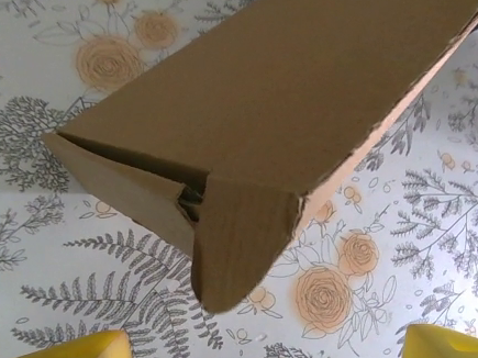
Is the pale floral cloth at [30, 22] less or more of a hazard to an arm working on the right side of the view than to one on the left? Less
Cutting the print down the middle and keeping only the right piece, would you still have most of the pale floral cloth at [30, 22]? No
